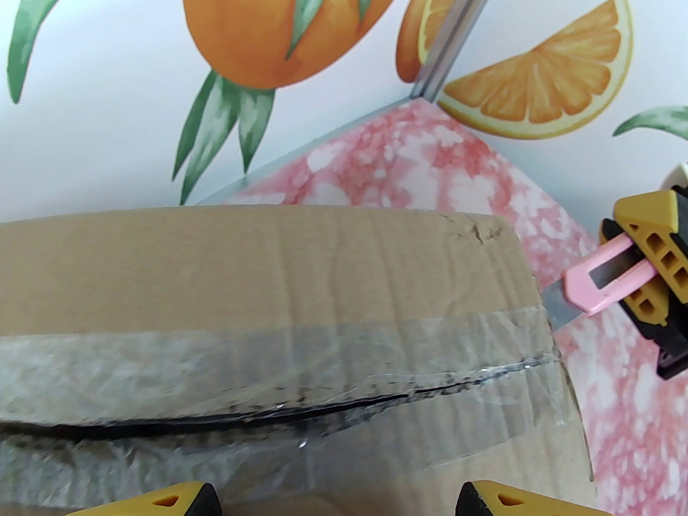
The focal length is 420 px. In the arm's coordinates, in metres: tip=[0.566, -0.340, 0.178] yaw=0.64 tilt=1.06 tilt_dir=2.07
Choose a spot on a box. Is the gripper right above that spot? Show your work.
Box: pixel (299, 300)
Where the gripper would land: (304, 494)
Offset right in the image ≈ -0.003 m
Offset up in the image ≈ 0.057 m
Image right, in the arm's axes = (cos(yaw), sin(yaw)) = (cos(0.64), sin(0.64)) = (0.802, 0.597)
Image up, in the arm's axes = (-sin(yaw), cos(yaw)) = (-0.597, 0.802)
Move = offset right * image right + offset up * image up = -0.003 * (0.802, 0.597) + 0.057 * (-0.597, 0.802) = (-0.036, 0.044) m
Target = tip + move = (0.566, -0.340) + (-0.036, 0.044) = (0.530, -0.296) m
Length of the move = sqrt((-0.036)^2 + 0.044^2) = 0.057 m
Lined up (within 0.02 m)? 0.057 >= 0.02, so no
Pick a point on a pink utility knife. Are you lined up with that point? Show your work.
Pink utility knife: pixel (601, 287)
Where the gripper would land: (304, 494)
Offset right in the image ≈ 0.127 m
Offset up in the image ≈ 0.073 m
Image right, in the arm's axes = (cos(yaw), sin(yaw)) = (cos(0.64), sin(0.64)) = (0.802, 0.597)
Image up, in the arm's axes = (-sin(yaw), cos(yaw)) = (-0.597, 0.802)
Move = offset right * image right + offset up * image up = 0.127 * (0.802, 0.597) + 0.073 * (-0.597, 0.802) = (0.058, 0.134) m
Target = tip + move = (0.566, -0.340) + (0.058, 0.134) = (0.624, -0.206) m
Length of the move = sqrt(0.058^2 + 0.134^2) = 0.146 m
Lined up (within 0.02 m)? 0.146 >= 0.02, so no
